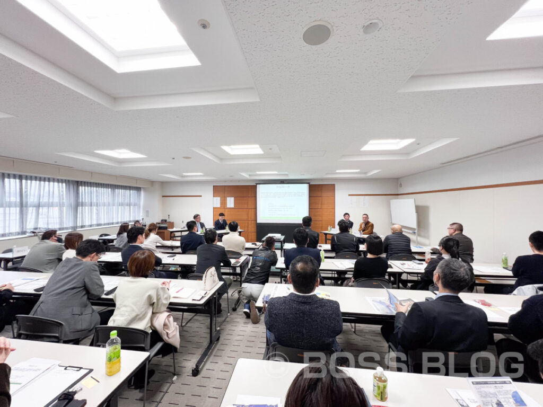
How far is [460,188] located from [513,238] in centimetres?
169

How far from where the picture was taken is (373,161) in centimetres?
542

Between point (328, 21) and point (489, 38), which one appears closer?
point (328, 21)

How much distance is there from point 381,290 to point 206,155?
428 cm

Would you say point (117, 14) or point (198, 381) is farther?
point (198, 381)

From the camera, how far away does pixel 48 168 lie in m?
5.72

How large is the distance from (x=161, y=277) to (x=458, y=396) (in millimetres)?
3644

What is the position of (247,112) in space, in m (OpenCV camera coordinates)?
(-0.28, -1.10, 2.52)

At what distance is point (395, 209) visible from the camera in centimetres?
784

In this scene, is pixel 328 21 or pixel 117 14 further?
pixel 117 14

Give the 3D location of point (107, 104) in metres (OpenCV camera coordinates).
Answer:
(-1.83, -1.10, 2.35)

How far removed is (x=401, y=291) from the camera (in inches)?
93.2

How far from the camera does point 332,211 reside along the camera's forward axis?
8719 mm

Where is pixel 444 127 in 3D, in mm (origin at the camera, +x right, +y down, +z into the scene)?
(2455, -1082, 2994)

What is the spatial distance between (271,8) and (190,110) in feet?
5.27

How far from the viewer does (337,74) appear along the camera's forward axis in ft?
5.90

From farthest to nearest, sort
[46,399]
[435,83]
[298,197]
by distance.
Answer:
[298,197] → [435,83] → [46,399]

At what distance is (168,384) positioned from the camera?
2.02m

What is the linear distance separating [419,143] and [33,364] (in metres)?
5.71

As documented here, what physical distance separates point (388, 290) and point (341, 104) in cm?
207

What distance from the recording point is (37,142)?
147 inches

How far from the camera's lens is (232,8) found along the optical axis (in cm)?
119

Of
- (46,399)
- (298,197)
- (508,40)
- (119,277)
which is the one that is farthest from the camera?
(298,197)
